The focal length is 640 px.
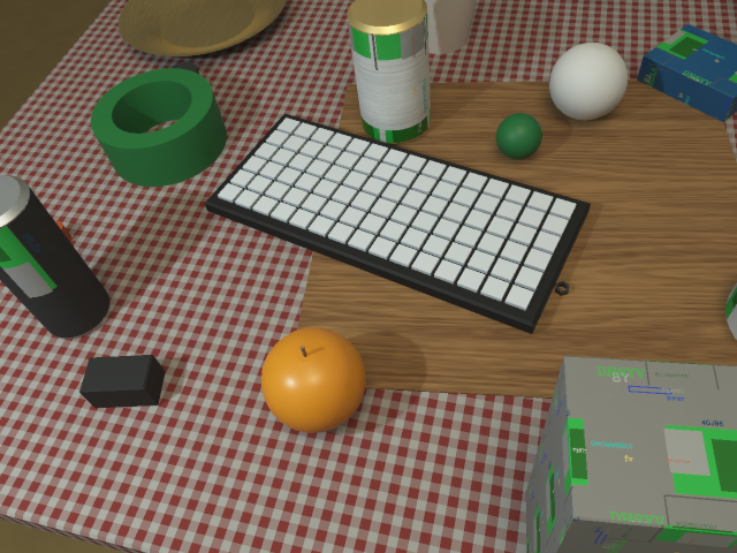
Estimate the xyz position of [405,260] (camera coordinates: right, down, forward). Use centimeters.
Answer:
(2.9, -1.2, 50.0)

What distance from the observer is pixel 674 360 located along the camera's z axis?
0.446 metres

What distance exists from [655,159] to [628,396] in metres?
0.372

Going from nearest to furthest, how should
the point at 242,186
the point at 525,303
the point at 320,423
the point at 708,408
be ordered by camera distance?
the point at 708,408 < the point at 320,423 < the point at 525,303 < the point at 242,186

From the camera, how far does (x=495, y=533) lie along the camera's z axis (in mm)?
391

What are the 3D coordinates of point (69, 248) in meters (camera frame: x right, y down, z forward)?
(-0.217, -0.020, 0.468)

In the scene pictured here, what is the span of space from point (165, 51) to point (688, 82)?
535 millimetres

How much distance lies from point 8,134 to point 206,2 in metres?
0.281

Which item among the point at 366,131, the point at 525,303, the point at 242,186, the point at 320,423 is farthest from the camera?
the point at 366,131

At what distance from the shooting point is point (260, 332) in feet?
1.629

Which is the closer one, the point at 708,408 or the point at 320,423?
the point at 708,408

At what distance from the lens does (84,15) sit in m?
2.032

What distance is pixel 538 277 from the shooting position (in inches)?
18.82

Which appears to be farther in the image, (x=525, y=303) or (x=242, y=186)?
(x=242, y=186)

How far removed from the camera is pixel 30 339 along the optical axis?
515mm

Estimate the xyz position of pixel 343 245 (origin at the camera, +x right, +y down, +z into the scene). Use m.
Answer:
(-0.020, -0.025, 0.519)

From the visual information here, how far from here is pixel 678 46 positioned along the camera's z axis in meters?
0.604

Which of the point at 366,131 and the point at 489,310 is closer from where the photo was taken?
the point at 489,310

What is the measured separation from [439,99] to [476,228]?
18.4cm

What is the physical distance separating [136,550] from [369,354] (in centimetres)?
19.9

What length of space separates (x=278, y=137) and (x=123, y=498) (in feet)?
1.103

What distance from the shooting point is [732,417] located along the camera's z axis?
0.243 m

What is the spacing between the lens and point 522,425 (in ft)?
1.412
